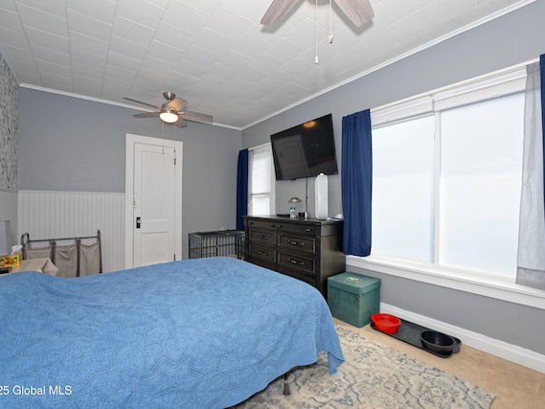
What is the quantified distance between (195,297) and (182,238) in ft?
11.3

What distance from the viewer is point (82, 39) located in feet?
8.42

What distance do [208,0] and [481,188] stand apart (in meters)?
2.84

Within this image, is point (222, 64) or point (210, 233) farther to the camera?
point (210, 233)

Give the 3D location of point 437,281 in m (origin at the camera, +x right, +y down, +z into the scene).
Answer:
(1.63, 0.76, 2.49)

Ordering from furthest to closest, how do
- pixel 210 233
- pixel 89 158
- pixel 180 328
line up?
pixel 210 233 > pixel 89 158 > pixel 180 328

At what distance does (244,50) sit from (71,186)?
10.6 feet

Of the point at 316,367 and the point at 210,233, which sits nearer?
the point at 316,367

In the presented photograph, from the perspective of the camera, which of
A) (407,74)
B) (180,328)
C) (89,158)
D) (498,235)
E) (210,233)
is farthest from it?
(210,233)

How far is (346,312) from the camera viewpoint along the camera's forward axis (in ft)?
9.14

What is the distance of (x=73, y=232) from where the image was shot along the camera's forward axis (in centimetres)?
390

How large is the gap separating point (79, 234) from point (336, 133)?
404cm

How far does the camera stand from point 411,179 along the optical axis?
2.82 metres

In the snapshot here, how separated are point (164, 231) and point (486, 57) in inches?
190

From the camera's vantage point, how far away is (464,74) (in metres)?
2.31

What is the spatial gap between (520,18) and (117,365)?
349 cm

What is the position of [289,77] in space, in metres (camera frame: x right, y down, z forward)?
(0.23, -1.63, 3.27)

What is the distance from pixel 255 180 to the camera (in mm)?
5174

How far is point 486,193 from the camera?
2.27 m

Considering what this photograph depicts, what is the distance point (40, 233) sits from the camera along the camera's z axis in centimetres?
370

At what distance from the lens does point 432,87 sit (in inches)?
99.6

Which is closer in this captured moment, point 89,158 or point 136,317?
point 136,317

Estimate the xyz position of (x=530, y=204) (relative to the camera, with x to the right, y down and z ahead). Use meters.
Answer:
(2.02, 0.00, 1.94)
